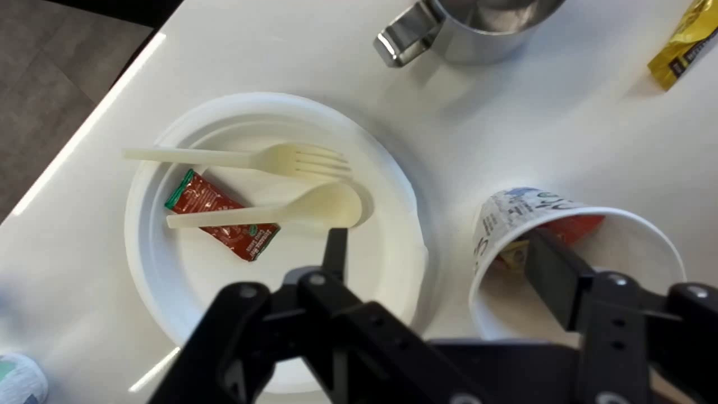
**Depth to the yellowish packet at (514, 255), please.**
0.264 m, roughly.

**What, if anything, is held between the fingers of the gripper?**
Nothing; the fingers are apart.

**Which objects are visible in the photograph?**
A white plate, a pale fork, a pale spoon, red and yellow packets, a patterned cup, a metal vessel with a handle and part of a black gripper are visible on or above a white table.

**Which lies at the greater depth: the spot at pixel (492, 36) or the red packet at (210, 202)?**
The farther one is the red packet at (210, 202).

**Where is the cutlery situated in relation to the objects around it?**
The fork and the spoon rest on the white plate, with the spoon lying across a red packet.

